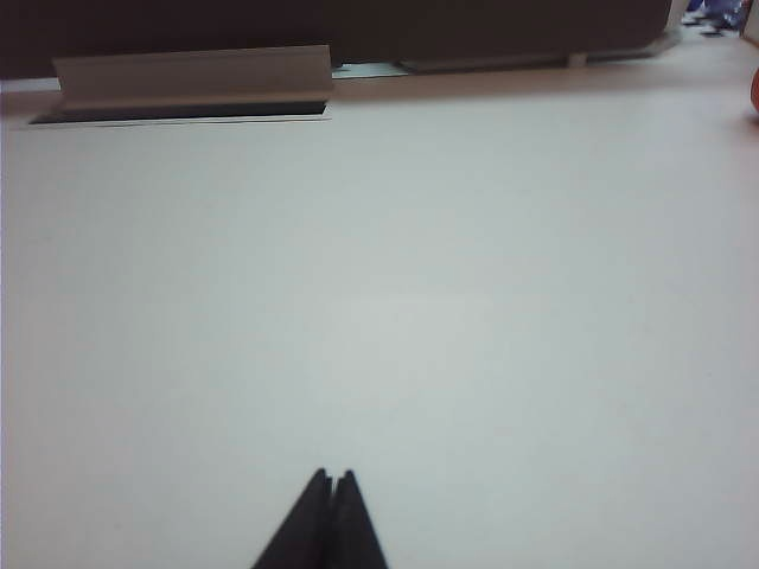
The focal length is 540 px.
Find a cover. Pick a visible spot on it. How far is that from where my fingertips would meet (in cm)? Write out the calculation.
Where the fingertips would meet: at (335, 492), depth ≈ 9.6 cm
Cover: at (195, 72), depth ≈ 70.6 cm
Ahead = object depth − fingertip depth = 70.6 − 9.6 = 61.0 cm
Right of the fingertips ≈ -24.0 cm
Down from the fingertips ≈ -31.1 cm
Straight-line distance = √(ahead² + right² + down²) = √(61.0² + (-24.0)² + (-31.1)²) = 72.6 cm
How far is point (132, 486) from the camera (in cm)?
25.0
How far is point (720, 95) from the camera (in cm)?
60.8
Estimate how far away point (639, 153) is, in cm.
49.9
